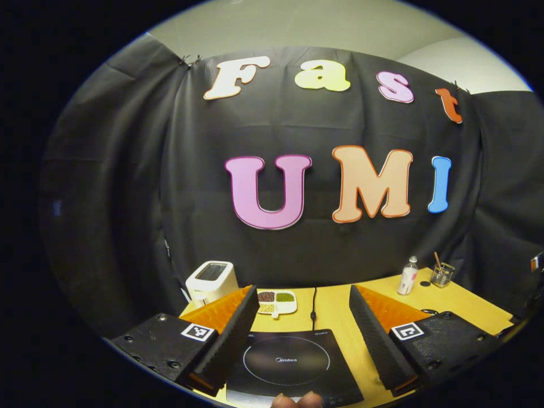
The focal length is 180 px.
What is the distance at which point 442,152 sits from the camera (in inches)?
19.71

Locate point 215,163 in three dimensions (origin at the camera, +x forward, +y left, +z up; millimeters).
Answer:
(631, 214, 167)

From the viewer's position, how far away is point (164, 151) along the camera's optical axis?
2.129 feet

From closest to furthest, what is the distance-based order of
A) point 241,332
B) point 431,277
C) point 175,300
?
1. point 241,332
2. point 431,277
3. point 175,300

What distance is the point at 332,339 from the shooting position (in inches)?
12.73

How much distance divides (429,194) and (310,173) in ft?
1.734

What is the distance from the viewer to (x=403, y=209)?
1.862 feet

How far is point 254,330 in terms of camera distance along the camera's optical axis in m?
0.425

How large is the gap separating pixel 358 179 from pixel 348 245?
0.919ft

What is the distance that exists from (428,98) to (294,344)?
3.948 ft

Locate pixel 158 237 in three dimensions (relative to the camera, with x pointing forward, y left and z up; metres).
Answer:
(0.656, 0.495, -0.153)

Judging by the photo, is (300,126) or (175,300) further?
(175,300)

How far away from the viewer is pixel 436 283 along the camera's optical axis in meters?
0.442

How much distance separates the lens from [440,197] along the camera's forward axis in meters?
0.533

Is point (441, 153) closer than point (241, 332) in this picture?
No

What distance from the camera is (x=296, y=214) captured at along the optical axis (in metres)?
0.620

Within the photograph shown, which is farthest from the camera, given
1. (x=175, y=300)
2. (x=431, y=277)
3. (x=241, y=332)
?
(x=175, y=300)

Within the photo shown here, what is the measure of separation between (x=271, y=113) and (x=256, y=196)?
1.143 feet

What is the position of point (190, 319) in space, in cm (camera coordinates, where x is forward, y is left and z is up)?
(8.1, 5.4, -7.8)

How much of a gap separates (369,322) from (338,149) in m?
0.585

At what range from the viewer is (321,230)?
0.621 m

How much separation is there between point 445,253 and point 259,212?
96.4cm

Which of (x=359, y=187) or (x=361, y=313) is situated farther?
(x=359, y=187)
